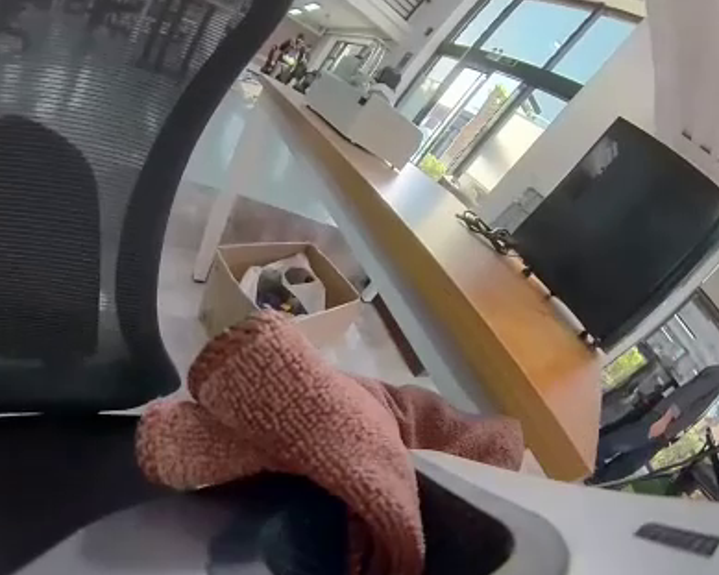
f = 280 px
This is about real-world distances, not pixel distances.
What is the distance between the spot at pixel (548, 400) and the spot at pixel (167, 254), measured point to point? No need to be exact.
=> That's roughly 1.26 m.
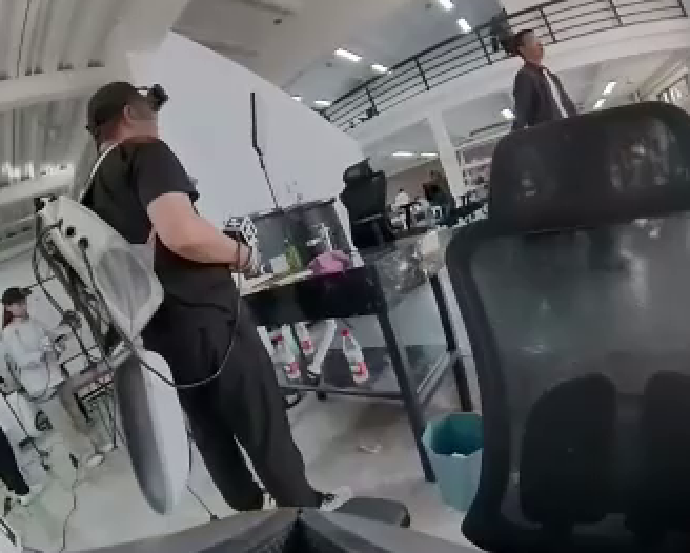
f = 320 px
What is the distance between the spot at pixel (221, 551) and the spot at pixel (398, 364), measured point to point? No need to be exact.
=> That's roughly 0.98 m.
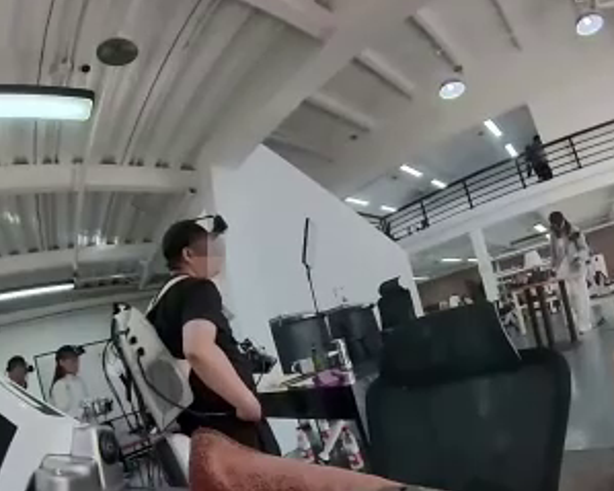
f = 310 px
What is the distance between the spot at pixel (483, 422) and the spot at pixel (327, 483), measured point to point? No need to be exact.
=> That's roughly 0.56 m.
